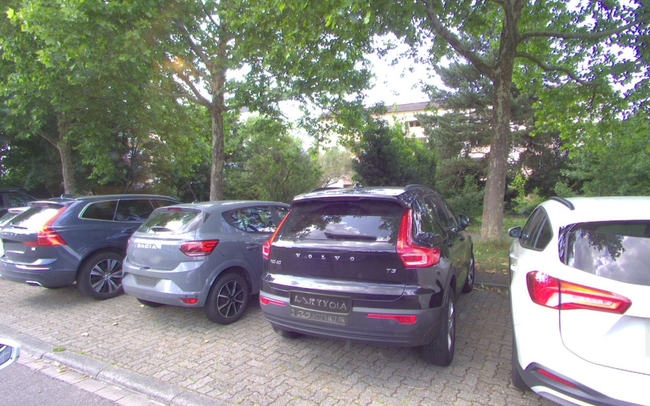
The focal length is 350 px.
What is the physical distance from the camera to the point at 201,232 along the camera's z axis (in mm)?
4293

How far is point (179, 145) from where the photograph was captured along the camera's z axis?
2359 centimetres

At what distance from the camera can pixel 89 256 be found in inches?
229

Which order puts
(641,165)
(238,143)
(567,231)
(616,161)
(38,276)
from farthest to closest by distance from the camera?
(238,143) → (616,161) → (641,165) → (38,276) → (567,231)

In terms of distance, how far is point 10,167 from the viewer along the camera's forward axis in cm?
2759

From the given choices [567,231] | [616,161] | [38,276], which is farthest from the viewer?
[616,161]

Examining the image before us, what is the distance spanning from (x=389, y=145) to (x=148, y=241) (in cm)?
1267

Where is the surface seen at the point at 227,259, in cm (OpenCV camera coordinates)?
(-120, 67, 432)

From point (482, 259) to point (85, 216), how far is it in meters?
7.58

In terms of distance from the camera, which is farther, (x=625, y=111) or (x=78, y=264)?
(x=625, y=111)

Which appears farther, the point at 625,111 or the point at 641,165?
the point at 641,165

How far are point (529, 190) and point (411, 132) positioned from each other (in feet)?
47.2

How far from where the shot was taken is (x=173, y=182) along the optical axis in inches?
1300

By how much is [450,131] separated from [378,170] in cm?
1021

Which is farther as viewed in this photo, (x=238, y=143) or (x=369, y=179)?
(x=238, y=143)

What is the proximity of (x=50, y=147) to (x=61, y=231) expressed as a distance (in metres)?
24.8

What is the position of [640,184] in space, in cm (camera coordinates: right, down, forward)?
(1517, -84, 1662)

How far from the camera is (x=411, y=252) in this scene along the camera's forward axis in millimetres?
2815

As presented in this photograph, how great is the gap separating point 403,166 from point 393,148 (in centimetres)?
153

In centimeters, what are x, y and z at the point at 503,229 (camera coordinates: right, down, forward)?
(440, 62, 857)

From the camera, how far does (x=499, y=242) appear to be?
8.34 metres

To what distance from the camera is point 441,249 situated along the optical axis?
3020mm

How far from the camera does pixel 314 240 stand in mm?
3020
